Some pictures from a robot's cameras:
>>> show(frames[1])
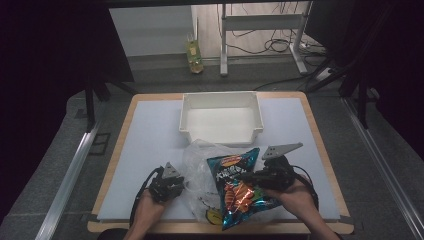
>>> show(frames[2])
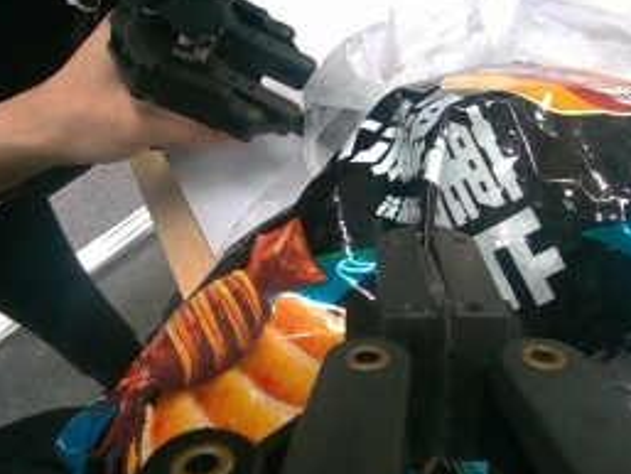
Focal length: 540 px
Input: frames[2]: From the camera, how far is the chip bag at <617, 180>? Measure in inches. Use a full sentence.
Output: Looking through the camera, the chip bag at <617, 180> is about 4.1 inches away.
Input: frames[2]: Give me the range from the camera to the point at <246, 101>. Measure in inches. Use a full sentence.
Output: The distance between the lens and the point at <246, 101> is 11.1 inches.
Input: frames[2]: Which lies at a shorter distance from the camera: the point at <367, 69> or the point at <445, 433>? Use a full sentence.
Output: From the camera's viewpoint, the closer of the point at <367, 69> and the point at <445, 433> is the point at <445, 433>.
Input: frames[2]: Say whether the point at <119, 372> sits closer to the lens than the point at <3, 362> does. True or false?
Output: true
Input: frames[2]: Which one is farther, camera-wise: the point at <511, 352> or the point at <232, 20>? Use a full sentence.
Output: As for the point at <511, 352> and the point at <232, 20>, the farther away is the point at <232, 20>.
